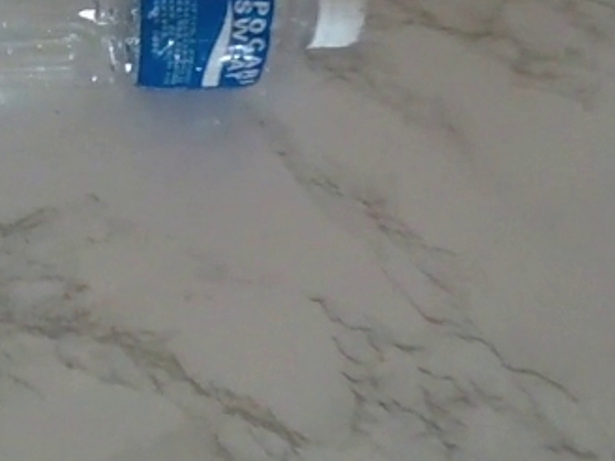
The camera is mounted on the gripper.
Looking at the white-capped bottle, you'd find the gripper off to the right in this shot.
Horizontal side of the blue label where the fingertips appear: right
